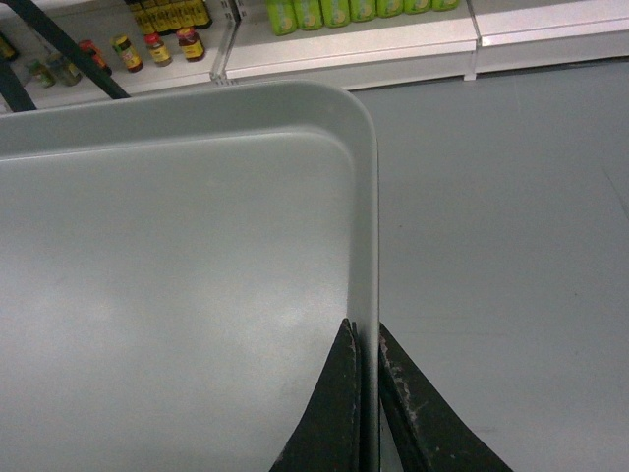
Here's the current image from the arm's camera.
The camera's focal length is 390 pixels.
Judging by depth only, is the surface at (204, 358) nearer to the viewer than the surface at (445, 51)?
yep
Let me know the depth of the surface at (147, 67). Give it in inches. A rough figure will do.
around 60 in
Tell me the distance from the camera to the surface at (182, 118). Give it in inches. A rough figure will do.
around 6 in
Give me the range from the camera to the surface at (292, 118). Give it in inches. A rough figure will do.
around 5 in
Find the real distance, not the image one, between the surface at (182, 118) and the surface at (235, 322). Give it in inches. A rough figure will do.
around 3 in
distance the surface at (147, 67) and the surface at (292, 118)
Give it in inches. A rough figure will do.
around 66 in
quick q: the surface at (291, 225) under 9 in from the cam?
yep
Work out how far the surface at (445, 51) is from the surface at (204, 358). Give it in inches. A rough figure will do.
around 57 in
